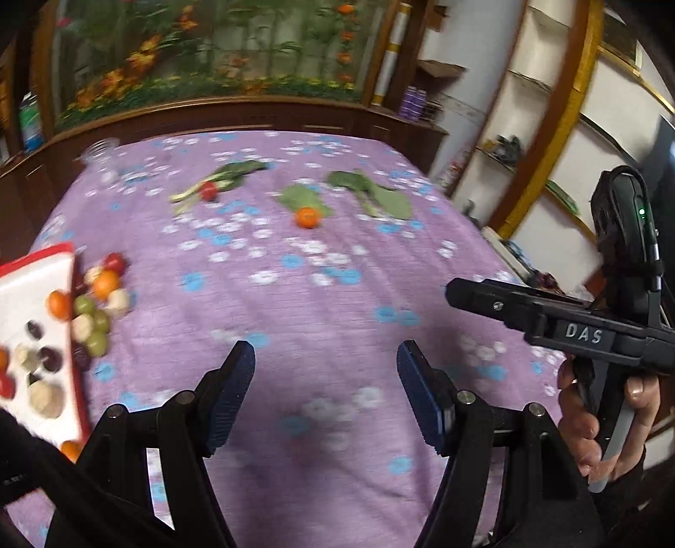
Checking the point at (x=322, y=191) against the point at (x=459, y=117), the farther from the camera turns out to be the point at (x=459, y=117).
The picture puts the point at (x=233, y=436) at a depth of 17.5 cm.
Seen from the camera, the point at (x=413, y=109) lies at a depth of 131.7 cm.
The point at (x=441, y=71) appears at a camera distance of 115.7 cm.
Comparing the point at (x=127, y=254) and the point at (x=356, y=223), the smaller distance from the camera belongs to the point at (x=127, y=254).
